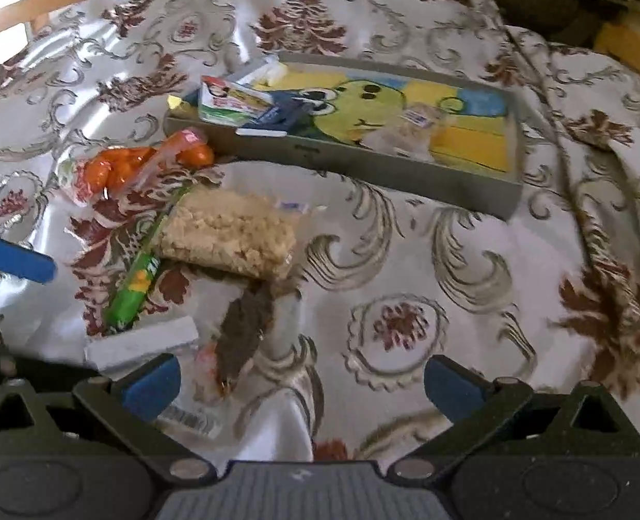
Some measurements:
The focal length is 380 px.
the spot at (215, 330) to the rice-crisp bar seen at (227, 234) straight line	6.5 cm
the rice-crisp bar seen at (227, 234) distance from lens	24.8 cm
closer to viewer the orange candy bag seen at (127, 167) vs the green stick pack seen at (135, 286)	The green stick pack
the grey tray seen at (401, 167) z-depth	29.1 cm
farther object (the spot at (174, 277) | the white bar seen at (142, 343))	The spot at (174, 277)
